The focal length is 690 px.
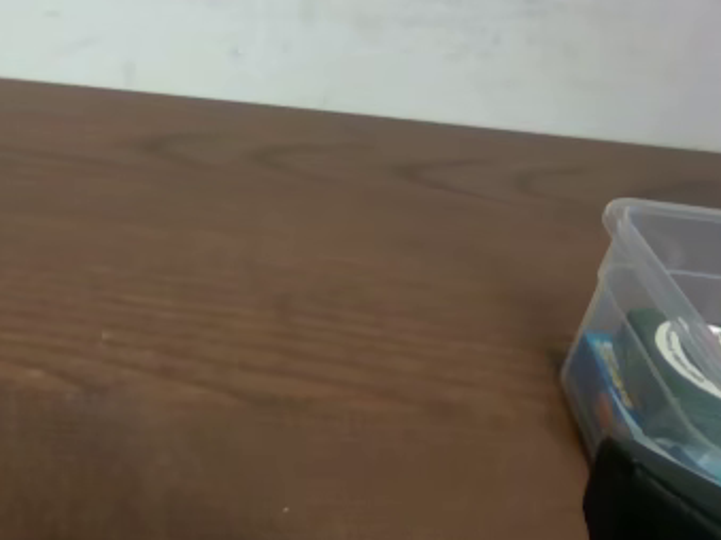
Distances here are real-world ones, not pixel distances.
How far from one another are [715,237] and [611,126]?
0.336m

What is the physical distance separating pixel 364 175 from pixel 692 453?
0.294 meters

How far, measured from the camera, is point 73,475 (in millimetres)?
267

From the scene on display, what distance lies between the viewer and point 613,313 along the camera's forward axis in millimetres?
340

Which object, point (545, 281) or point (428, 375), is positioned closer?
point (428, 375)

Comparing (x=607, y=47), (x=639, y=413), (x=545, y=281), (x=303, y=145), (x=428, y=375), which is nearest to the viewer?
(x=639, y=413)

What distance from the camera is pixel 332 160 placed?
533mm

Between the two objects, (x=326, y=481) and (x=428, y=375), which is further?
(x=428, y=375)

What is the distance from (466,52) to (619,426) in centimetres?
37.0

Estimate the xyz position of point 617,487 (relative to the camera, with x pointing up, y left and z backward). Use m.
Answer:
(-0.027, -0.032, -0.095)

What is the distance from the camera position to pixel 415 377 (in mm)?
361

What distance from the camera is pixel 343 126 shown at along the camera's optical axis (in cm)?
58.7

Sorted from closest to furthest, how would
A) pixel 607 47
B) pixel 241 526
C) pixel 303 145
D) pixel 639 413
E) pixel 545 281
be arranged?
pixel 241 526, pixel 639 413, pixel 545 281, pixel 303 145, pixel 607 47

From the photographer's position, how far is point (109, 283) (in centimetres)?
36.2

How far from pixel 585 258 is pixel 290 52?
0.281m

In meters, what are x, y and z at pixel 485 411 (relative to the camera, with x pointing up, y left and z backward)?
(-0.068, -0.058, -0.354)

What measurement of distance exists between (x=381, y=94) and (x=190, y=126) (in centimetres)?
17.3

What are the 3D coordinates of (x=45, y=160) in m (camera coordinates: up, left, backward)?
(0.076, 0.218, -0.447)

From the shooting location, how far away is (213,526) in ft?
0.873

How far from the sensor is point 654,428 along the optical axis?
0.314 metres

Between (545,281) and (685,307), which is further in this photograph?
(545,281)

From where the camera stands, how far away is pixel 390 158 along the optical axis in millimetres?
556

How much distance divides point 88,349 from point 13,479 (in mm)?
77
